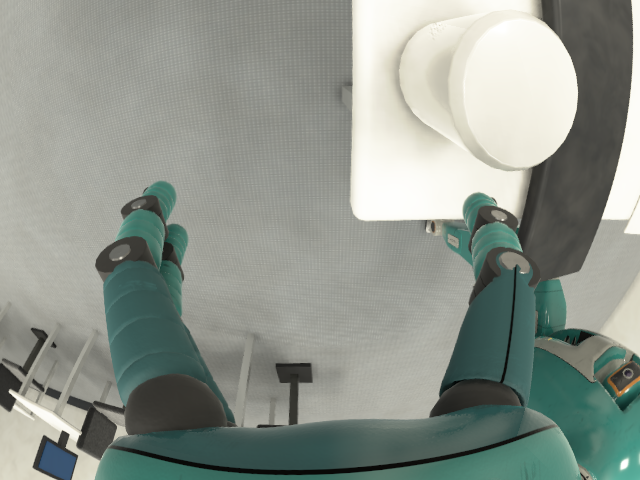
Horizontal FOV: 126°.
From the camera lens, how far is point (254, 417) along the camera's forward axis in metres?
2.25

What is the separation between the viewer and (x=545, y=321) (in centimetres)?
61.2

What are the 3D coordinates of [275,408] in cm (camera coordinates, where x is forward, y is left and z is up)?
(192.1, 33.5, -126.8)

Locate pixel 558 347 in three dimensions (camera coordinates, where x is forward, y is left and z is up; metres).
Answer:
(0.436, -0.500, -0.225)

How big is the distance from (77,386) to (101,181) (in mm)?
3056

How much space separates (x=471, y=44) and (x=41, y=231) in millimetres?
1879

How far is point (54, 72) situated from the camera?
667 mm

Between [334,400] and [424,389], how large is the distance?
2.371ft

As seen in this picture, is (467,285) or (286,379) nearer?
(467,285)

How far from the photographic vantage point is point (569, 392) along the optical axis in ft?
1.09

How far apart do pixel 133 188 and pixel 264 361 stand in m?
1.24

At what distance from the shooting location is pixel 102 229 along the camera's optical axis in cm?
109.4

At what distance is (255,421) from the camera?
7.603ft

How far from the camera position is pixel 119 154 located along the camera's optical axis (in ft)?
2.97

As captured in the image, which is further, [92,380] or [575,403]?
[92,380]

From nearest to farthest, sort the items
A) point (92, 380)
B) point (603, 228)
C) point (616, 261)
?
point (603, 228), point (616, 261), point (92, 380)

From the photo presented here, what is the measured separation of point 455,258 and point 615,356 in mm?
915

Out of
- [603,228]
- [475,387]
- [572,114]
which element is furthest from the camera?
[603,228]

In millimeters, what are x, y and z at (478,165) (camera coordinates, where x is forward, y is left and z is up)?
(217, -135, 64)

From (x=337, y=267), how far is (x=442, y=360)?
45.61 inches

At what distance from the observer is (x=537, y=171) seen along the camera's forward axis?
20.5 cm

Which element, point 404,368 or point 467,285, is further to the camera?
point 404,368

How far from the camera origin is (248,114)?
0.87m
